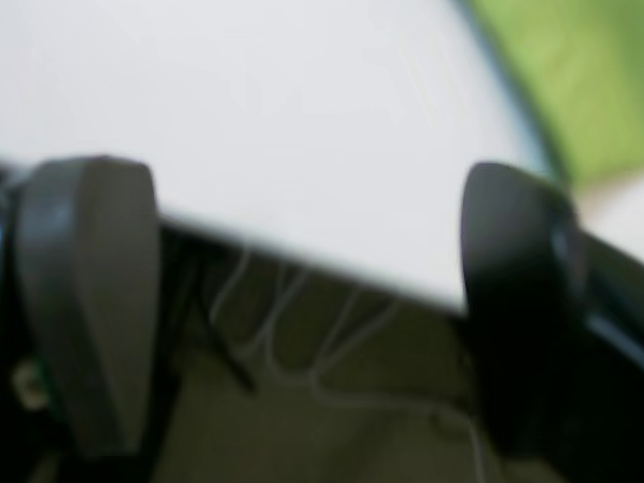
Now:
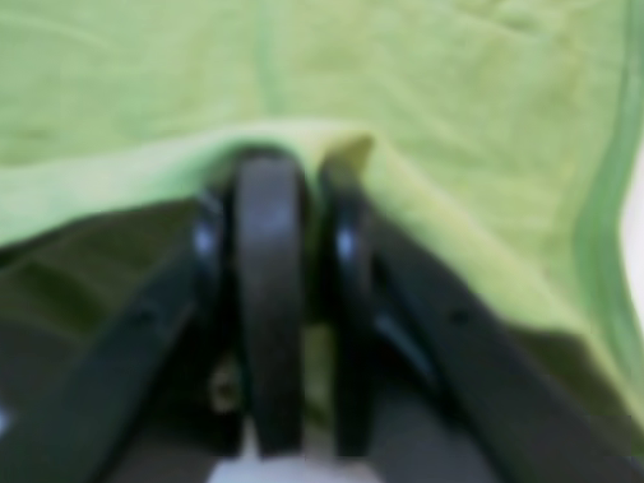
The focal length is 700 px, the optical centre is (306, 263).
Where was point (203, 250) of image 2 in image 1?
on the gripper
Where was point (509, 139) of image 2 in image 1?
out of view
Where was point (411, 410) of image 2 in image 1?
on the gripper
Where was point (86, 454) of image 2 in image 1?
on the gripper
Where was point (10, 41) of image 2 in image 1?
out of view
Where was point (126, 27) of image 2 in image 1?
out of view
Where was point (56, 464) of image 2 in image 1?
on the gripper
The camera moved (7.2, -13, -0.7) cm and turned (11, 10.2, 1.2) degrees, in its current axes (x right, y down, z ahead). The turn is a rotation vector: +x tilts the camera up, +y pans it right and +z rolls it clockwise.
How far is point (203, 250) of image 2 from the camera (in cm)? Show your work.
Match in image 1: it moves with the camera, so can't triangulate
Depth by eye ≈ 9.5 cm
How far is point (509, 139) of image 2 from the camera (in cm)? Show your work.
Match in image 1: out of view, so can't triangulate
Depth by eye ≈ 23.6 cm
